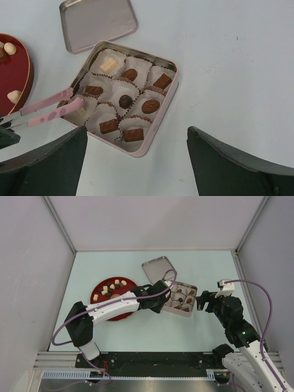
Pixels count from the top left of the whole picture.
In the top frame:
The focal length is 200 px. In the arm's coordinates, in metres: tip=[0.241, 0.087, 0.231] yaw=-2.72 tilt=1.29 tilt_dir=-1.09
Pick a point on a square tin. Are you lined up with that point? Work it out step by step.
Square tin: at (161, 115)
Where the gripper would land if lowered vertically: (161, 163)
Offset right in the picture ≈ 0.006 m
Offset up in the picture ≈ 0.080 m
Picture right, in the arm's axes = (cos(yaw), sin(yaw)) = (cos(-2.72), sin(-2.72)) = (-0.912, -0.409)
Picture up, in the arm's axes = (-sin(yaw), cos(yaw)) = (0.409, -0.912)
Move = offset right × picture right + offset up × picture up = 0.006 × (-0.912, -0.409) + 0.080 × (0.409, -0.912) = (0.027, -0.075) m
New position = tip + move = (0.241, 0.087) + (0.027, -0.075) = (0.268, 0.012) m
Distance to move = √(0.027² + (-0.075)²) = 0.080 m
Lined up (within 0.02 m)? 0.080 ≥ 0.02, so no
